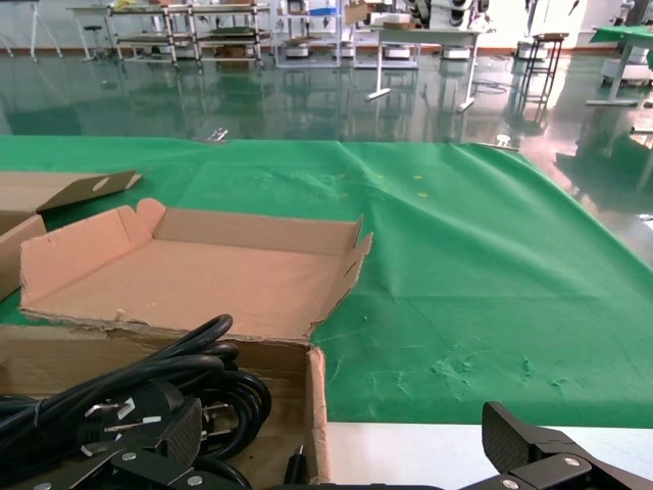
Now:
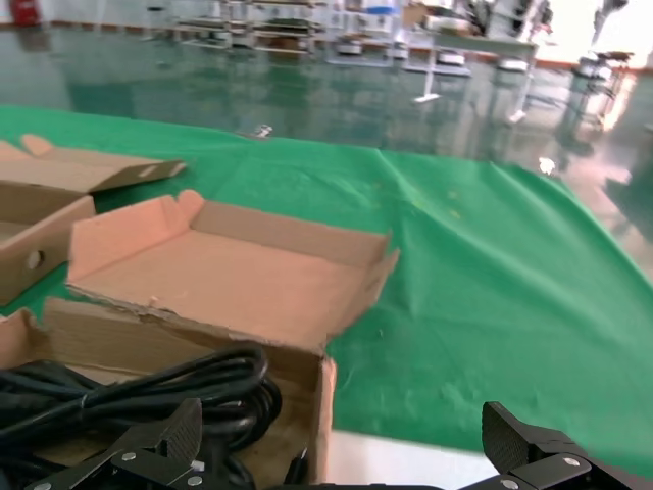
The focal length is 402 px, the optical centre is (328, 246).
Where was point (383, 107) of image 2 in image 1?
[337, 106]
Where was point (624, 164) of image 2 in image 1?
[572, 139]
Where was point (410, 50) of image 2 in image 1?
[357, 48]
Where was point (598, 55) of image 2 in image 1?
[534, 38]
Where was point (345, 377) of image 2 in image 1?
[334, 366]
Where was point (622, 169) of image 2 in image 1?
[571, 144]
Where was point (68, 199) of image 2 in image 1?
[15, 221]
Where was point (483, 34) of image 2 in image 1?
[425, 26]
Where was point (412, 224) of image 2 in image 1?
[382, 208]
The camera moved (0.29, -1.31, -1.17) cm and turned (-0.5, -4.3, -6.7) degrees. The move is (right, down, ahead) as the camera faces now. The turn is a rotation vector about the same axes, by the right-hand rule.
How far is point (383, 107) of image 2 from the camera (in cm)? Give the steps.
In image 1: (337, 106)
Lens distortion: small
Corrected for the turn = (337, 106) rotated by (0.5, 4.3, 6.7) degrees = (384, 105)
Shift in y = 105 - 107 = -2 px, too small to triangulate
Estimated depth ≈ 344.5 cm
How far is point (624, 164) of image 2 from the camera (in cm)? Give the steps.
In image 1: (572, 139)
Lens distortion: small
Corrected for the turn = (572, 139) rotated by (0.5, 4.3, 6.7) degrees = (628, 162)
Shift in x = 628 - 624 = 4 px, too small to triangulate
Estimated depth ≈ 267.2 cm
